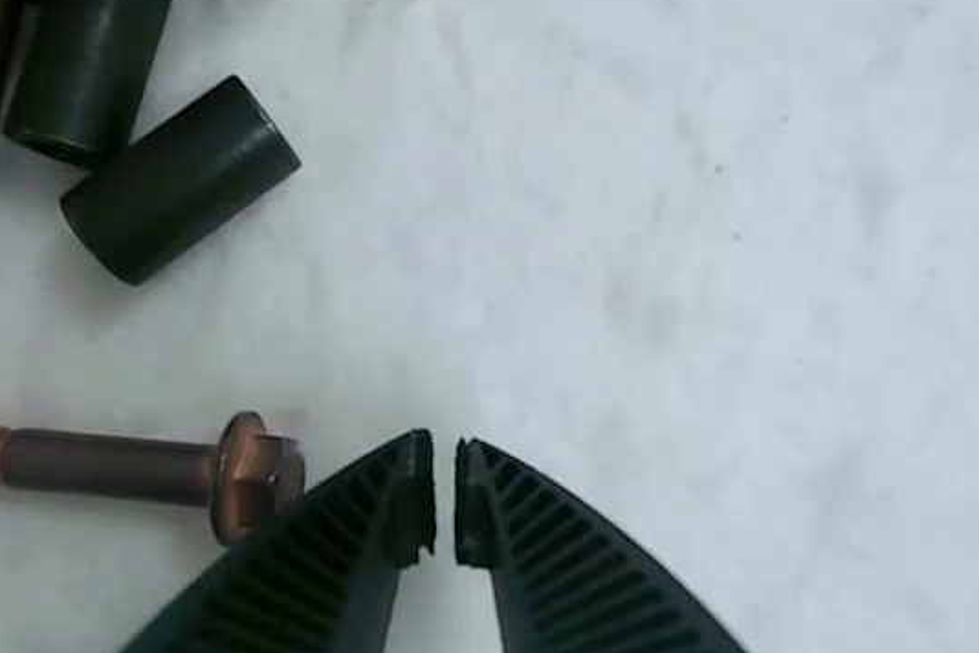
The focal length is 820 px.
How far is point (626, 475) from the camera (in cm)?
13.9
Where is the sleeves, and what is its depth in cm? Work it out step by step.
Pixel: (182, 178)
Edge pixels: (87, 248), (268, 116)
Apparent span = √((268 - 87)² + (248 - 116)²) = 224 px
True span ≈ 3.5 cm
Depth = focal length · true span / apparent span = 820 · 3.5 / 224 = 12.8 cm
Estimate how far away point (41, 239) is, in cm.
14.2
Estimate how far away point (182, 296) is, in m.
0.141
